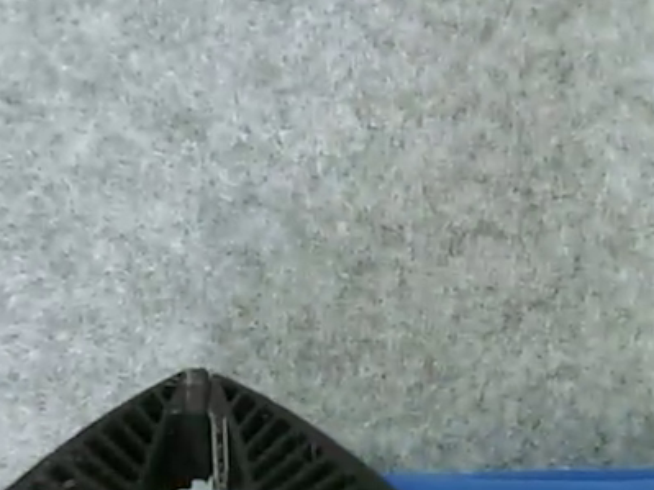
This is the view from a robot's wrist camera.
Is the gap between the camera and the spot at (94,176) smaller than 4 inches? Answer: no
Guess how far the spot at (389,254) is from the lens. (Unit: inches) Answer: ~7 inches
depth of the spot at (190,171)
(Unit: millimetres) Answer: ~155 millimetres
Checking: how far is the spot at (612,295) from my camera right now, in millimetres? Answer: ~179 millimetres
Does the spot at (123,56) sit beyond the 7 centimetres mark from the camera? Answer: yes
